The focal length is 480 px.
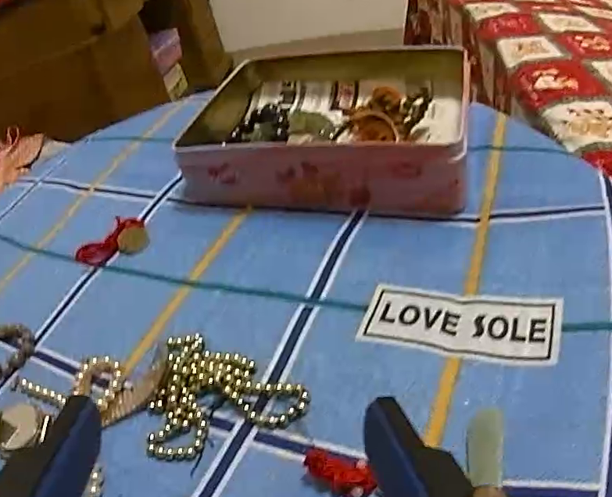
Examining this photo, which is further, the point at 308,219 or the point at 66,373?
the point at 308,219

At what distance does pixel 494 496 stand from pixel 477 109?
0.350m

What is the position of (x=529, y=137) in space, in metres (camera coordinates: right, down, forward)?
(0.168, -0.082, 0.322)

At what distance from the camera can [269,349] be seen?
0.764 ft

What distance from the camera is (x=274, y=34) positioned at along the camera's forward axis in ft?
7.132

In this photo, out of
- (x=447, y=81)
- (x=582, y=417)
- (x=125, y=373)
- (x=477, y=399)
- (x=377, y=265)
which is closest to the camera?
(x=582, y=417)

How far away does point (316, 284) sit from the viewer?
0.260 meters

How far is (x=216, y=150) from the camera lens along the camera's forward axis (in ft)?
1.011

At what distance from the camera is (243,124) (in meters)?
0.390

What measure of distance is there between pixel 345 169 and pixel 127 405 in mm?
181

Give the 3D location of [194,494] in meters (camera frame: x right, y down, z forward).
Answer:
(-0.044, 0.102, 0.177)

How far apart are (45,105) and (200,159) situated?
113.4cm

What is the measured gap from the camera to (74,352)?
0.250 meters

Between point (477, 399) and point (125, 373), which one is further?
point (125, 373)

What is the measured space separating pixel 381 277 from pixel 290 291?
0.050 metres

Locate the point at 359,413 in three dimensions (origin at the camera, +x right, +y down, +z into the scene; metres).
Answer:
(0.025, 0.070, 0.196)

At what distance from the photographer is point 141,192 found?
1.217ft

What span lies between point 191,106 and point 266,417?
1.198 ft

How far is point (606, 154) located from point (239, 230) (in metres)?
0.296

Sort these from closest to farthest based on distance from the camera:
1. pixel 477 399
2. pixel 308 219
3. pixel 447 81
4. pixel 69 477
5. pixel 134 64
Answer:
1. pixel 69 477
2. pixel 477 399
3. pixel 308 219
4. pixel 447 81
5. pixel 134 64

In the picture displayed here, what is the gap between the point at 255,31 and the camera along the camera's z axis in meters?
2.169

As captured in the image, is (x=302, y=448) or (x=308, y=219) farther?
(x=308, y=219)

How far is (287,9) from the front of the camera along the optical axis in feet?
6.834
